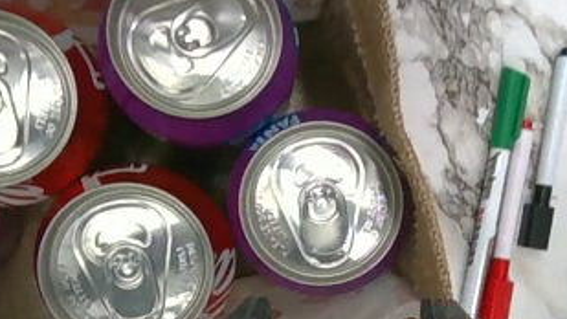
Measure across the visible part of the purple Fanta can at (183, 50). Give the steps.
Physical size ≈ 6.1 cm
Edges: (100, 50), (296, 50)
Size in the image = 296 − 100 = 196 px
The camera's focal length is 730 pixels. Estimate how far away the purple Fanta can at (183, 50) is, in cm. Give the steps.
Distance from the camera = focal length × physical size ÷ size in the image = 730 × 6.1 ÷ 196 = 22.7 cm
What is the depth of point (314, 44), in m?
0.34
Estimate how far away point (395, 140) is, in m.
0.23
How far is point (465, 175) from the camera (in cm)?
36.9
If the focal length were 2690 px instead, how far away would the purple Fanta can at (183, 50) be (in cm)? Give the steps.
Distance from the camera = focal length × physical size ÷ size in the image = 2690 × 6.1 ÷ 196 = 83.7 cm
